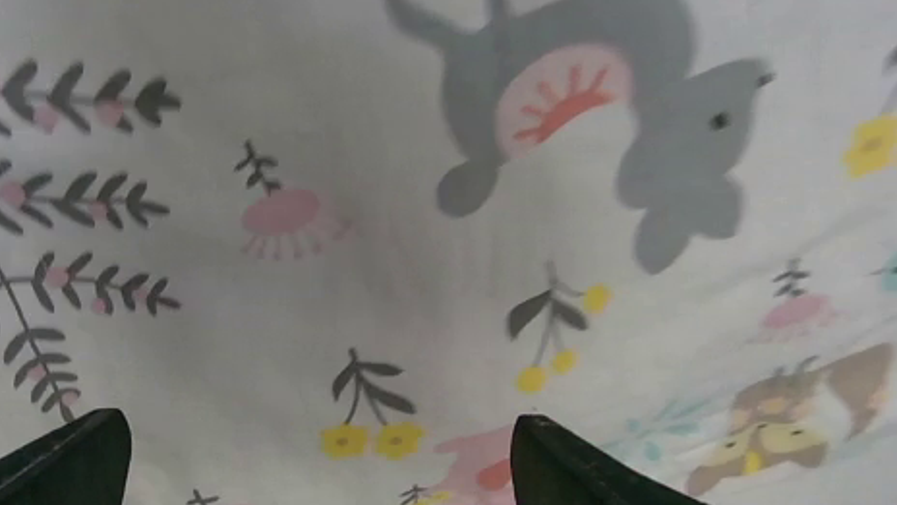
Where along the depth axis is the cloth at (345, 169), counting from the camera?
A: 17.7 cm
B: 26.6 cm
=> A
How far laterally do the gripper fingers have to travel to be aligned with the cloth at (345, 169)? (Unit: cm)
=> Right 0.4 cm.
